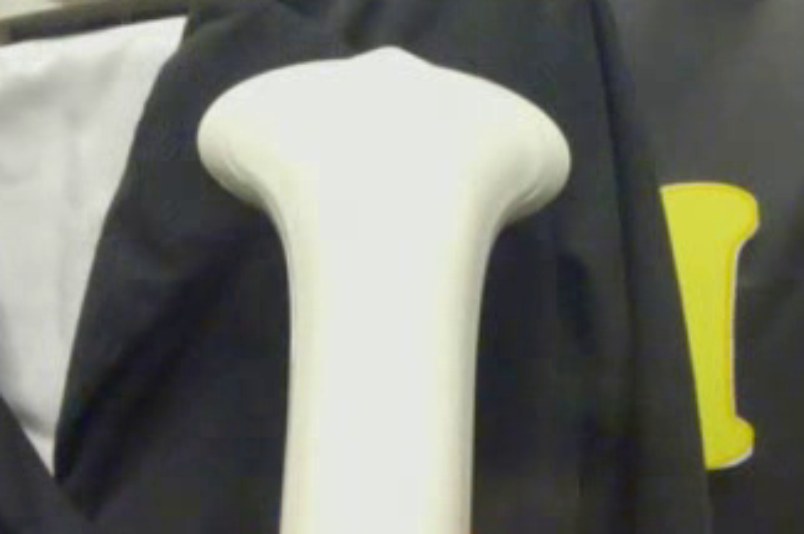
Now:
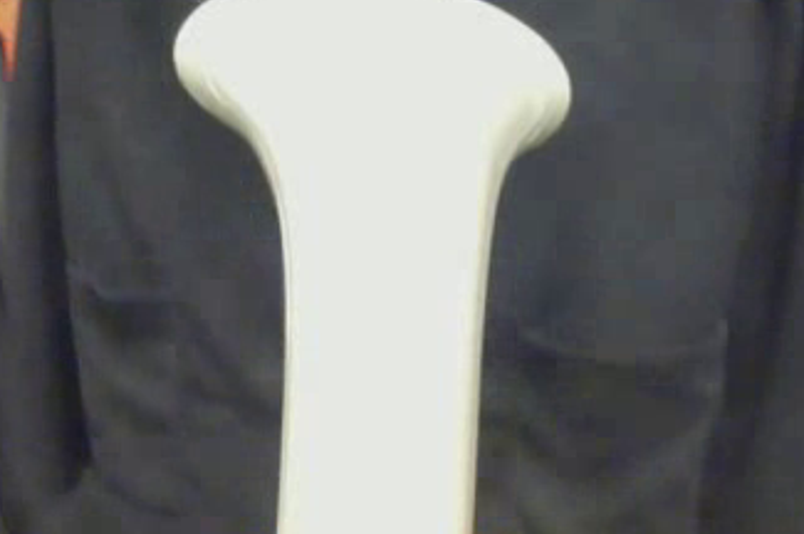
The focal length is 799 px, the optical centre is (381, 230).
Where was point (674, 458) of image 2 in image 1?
out of view
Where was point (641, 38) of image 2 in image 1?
hidden
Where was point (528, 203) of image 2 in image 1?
out of view
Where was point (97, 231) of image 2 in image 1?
out of view
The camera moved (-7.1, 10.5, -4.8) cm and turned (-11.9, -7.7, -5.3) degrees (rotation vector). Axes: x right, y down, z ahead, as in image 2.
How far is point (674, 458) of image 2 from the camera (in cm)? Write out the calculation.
Same point in image 1: out of view, so can't triangulate
Depth by eye: about 32.8 cm
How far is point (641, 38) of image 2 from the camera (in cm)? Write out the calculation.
Same point in image 1: hidden, so can't triangulate
Depth by eye: about 31.9 cm
